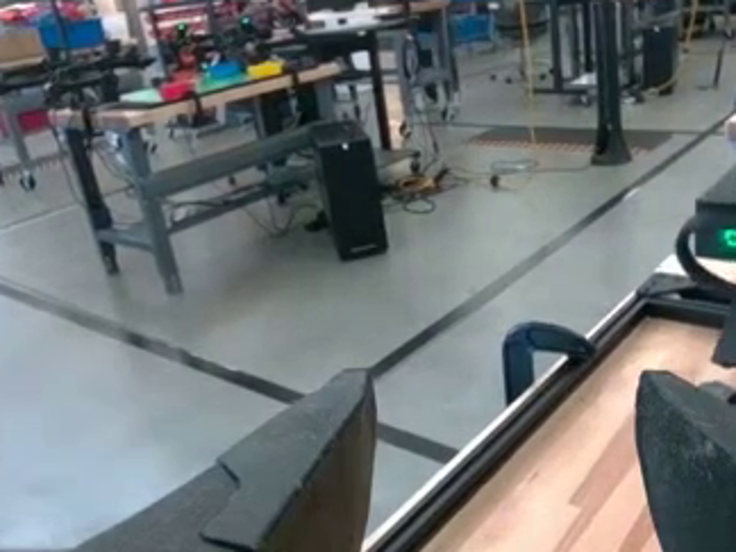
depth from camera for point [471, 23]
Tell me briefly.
Looks like 5.95 m.
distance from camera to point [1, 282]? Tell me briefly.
Point [1, 282] sits about 4.23 m away.
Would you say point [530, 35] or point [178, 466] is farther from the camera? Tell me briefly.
I think point [530, 35].
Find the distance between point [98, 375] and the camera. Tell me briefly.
2.98 m.
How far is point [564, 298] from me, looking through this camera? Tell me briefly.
I'd estimate 2.89 m.
